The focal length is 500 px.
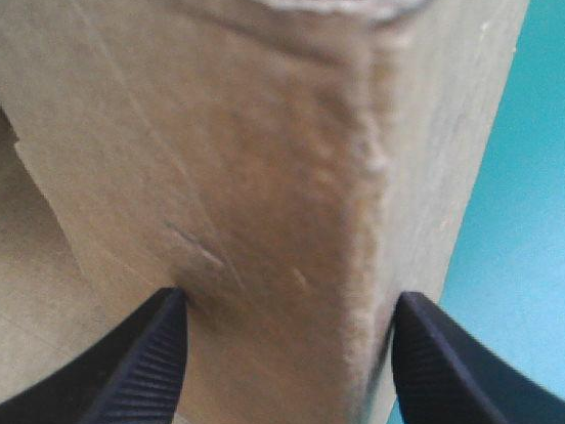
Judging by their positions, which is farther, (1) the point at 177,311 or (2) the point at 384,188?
(1) the point at 177,311

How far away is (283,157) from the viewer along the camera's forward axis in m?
0.073

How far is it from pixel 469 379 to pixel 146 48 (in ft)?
0.237

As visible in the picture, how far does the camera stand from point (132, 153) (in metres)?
0.100

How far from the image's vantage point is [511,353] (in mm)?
209

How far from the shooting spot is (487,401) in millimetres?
76

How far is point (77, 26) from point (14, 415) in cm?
6.0

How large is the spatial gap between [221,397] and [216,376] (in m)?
0.016

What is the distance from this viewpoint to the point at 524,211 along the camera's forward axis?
0.234 meters

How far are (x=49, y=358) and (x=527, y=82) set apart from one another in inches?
10.80

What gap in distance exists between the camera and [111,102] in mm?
93

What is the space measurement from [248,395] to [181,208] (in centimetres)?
7.6

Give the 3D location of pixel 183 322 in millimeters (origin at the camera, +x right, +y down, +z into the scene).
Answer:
(-23, 25, 118)

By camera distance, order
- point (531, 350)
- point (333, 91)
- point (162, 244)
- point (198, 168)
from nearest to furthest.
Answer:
point (333, 91)
point (198, 168)
point (162, 244)
point (531, 350)

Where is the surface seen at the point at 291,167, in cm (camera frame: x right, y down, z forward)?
(0.1, -0.7, 7.4)

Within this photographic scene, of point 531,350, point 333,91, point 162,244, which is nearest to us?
point 333,91

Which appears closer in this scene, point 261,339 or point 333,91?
point 333,91

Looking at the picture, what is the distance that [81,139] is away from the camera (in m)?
0.112

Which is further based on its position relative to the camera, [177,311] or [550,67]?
[550,67]

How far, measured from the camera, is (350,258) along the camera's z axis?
0.082 meters

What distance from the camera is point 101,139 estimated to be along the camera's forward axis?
10.6cm

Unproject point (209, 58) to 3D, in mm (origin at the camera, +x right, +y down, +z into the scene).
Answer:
(-10, -21, 69)
